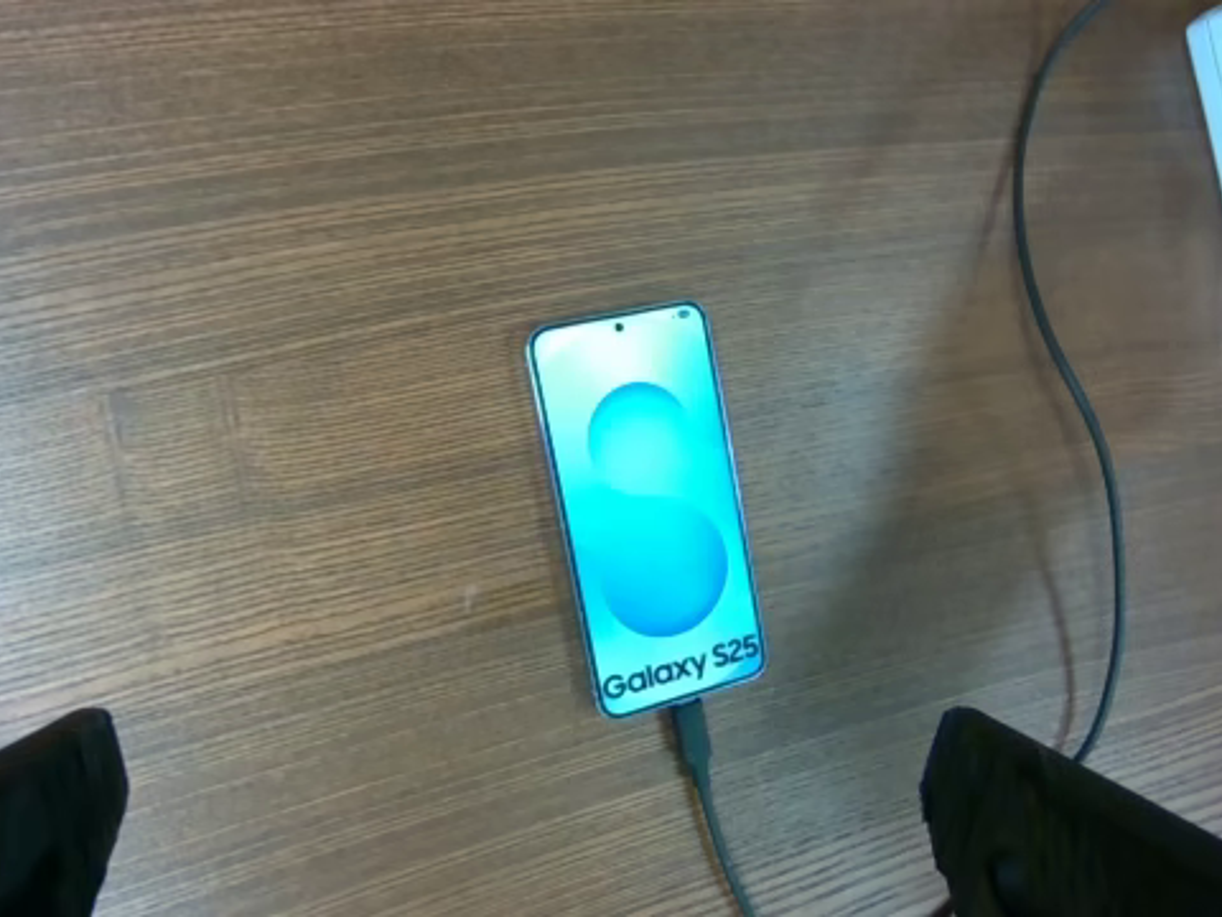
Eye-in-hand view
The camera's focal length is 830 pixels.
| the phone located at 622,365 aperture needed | 6.8 cm |
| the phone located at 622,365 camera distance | 30.0 cm |
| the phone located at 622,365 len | 14.3 cm |
